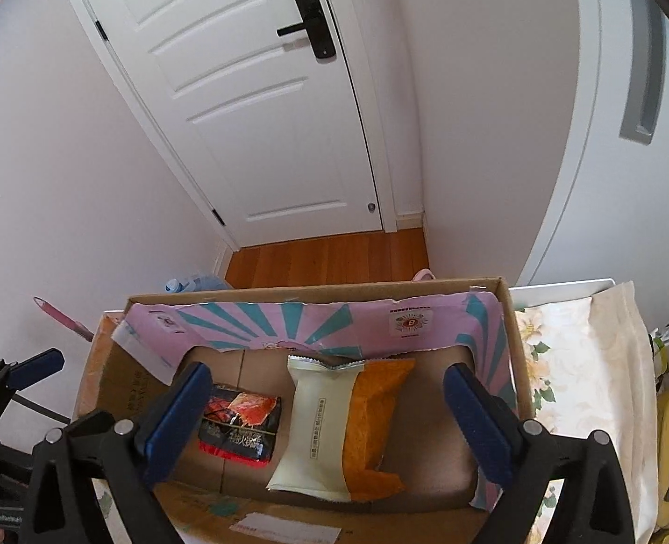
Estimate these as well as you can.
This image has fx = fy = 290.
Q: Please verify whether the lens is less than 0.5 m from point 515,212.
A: Yes
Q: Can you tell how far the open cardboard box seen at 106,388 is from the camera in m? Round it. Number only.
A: 0.18
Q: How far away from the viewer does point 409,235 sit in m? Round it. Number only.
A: 1.29
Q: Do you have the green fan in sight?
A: No
